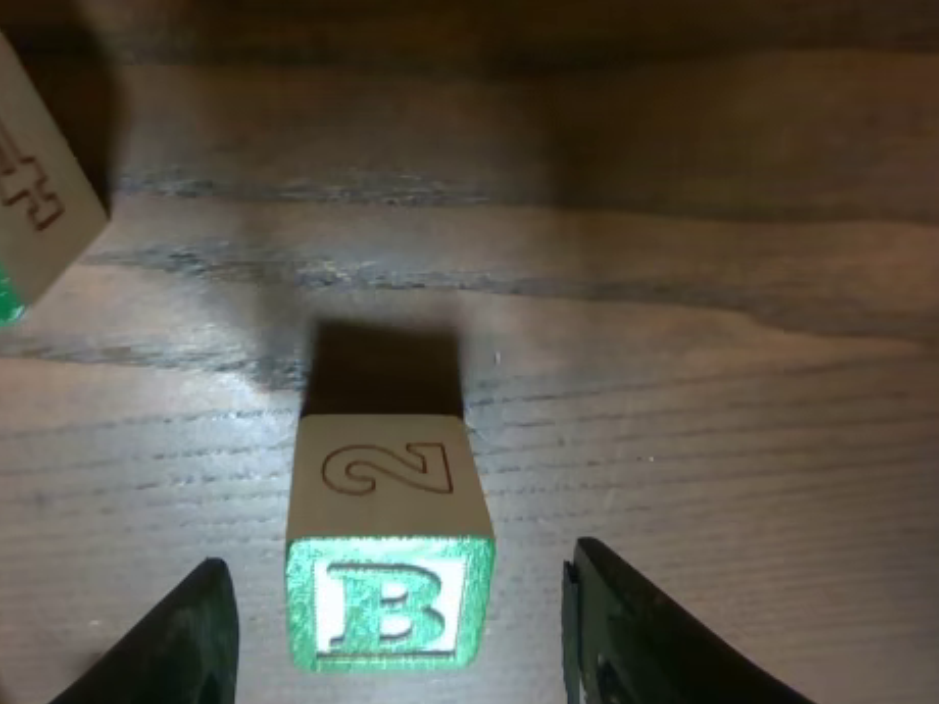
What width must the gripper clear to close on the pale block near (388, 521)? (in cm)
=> 2.9 cm
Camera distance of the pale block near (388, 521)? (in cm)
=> 9.5 cm
